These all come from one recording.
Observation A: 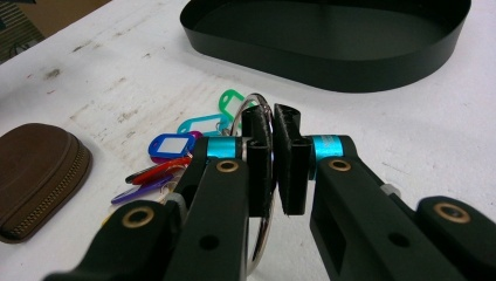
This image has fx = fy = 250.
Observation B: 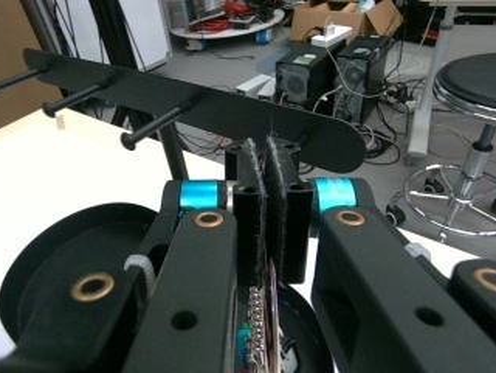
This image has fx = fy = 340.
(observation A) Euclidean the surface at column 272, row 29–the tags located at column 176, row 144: 18.2 cm
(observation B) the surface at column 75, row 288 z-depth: 5.7 cm
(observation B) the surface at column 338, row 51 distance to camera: 155.3 cm
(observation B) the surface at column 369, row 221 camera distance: 7.7 cm
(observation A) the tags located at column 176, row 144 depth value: 19.4 cm
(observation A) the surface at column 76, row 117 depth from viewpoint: 27.5 cm
